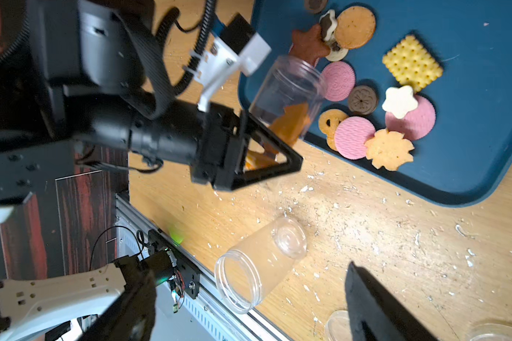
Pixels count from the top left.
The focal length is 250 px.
Input: The orange cookie located at (354,32): how far in front of the fingers, along the direction the hand points? Roughly is fine. Answer in a sentence.
Output: The gripper's remaining advance to be level with the orange cookie located at (354,32) is 22 centimetres.
Input: The orange cookie located at (354,32), relative to the gripper: left side or right side? Answer in a sentence.
Output: To line up with the orange cookie located at (354,32), the gripper must shift right.
Input: Question for the scene: gripper goes 30 centimetres ahead in its facing direction — is the yellow cookie located at (388,146) still beyond it? Write 1 for yes and 0 for no.
Output: 0
